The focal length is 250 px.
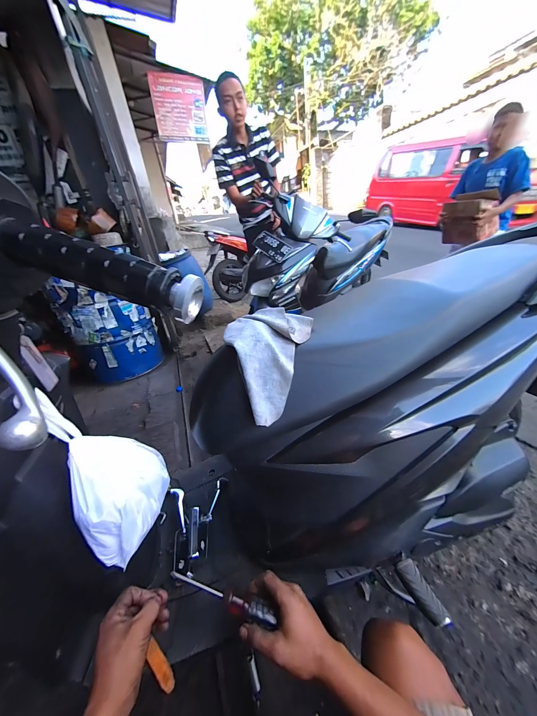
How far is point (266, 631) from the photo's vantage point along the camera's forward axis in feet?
1.153

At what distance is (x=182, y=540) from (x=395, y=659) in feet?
1.406

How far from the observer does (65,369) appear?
51.4cm

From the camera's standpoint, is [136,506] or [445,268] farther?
[445,268]

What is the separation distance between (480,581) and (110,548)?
0.943 metres

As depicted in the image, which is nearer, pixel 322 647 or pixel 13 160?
pixel 322 647

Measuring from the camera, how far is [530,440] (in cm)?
104.0

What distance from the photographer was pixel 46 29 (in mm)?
1293

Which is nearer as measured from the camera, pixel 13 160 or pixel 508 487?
pixel 508 487

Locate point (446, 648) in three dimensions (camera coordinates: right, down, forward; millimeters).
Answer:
(416, 680, 582)

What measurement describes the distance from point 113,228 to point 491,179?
2.364 m

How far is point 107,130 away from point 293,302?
4.773 ft

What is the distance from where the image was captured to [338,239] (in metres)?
1.448

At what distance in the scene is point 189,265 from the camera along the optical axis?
7.374 feet

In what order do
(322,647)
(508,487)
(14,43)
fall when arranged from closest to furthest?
(322,647) → (508,487) → (14,43)

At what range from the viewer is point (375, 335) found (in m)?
0.409

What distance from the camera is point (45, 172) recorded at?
5.023ft

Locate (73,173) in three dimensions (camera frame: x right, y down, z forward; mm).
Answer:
(-1280, -1212, 1636)

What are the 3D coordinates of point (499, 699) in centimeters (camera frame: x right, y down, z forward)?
(48.2, 71.2, 51.9)

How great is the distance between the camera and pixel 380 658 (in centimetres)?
42.0

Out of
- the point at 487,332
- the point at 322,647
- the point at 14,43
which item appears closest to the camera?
the point at 322,647

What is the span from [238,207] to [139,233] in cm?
68.5

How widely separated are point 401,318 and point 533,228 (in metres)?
0.430
